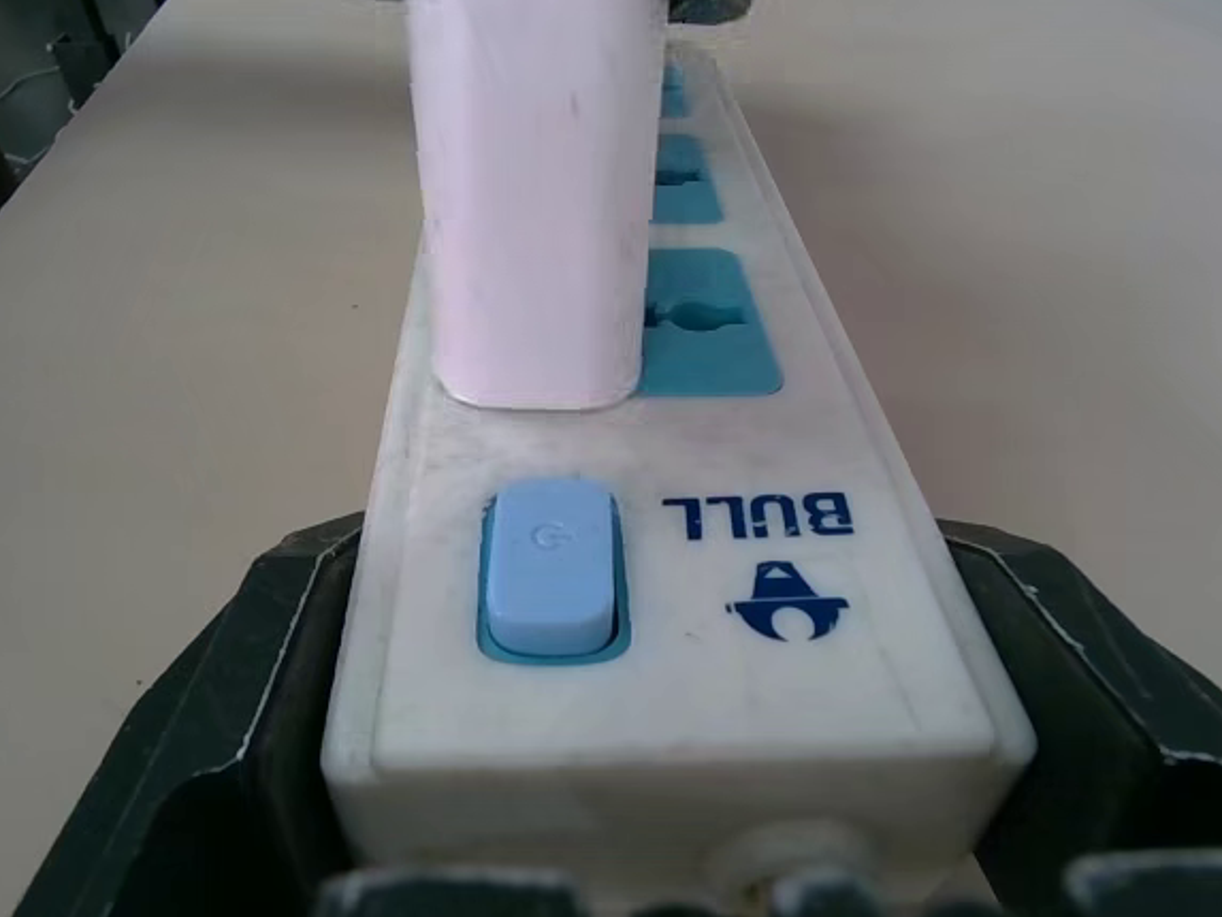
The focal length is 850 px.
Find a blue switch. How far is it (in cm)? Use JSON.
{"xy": [547, 570], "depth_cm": 6.9}
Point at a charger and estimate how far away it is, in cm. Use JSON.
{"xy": [534, 161], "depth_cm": 7.2}
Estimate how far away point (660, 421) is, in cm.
8.6
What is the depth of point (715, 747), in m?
0.06
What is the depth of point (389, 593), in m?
0.07
